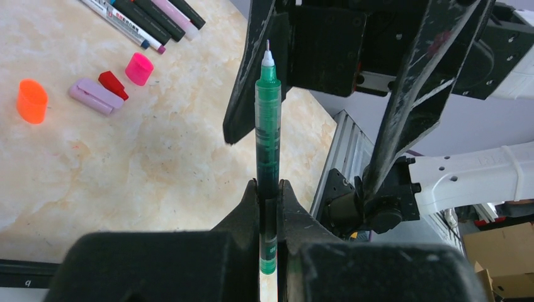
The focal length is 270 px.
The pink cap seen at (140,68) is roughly 0.025 m across.
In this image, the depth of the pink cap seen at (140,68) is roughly 0.306 m.
